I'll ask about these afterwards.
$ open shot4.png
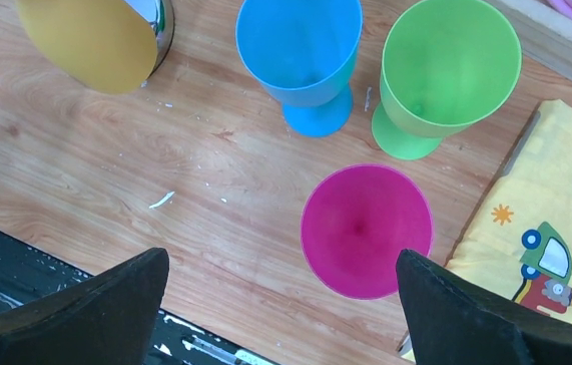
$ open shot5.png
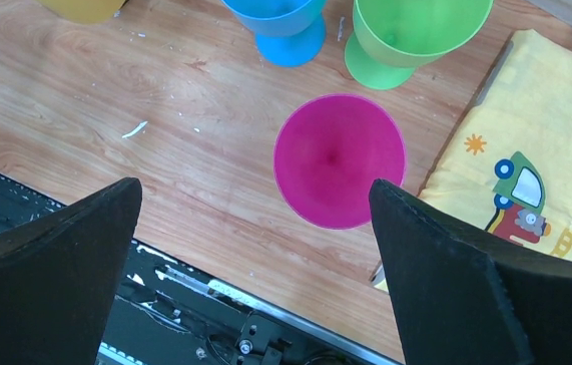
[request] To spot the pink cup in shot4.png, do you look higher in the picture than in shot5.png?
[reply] No
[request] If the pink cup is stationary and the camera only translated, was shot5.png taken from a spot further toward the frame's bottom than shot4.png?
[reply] Yes
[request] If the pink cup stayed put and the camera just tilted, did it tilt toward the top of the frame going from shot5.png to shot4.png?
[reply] Yes
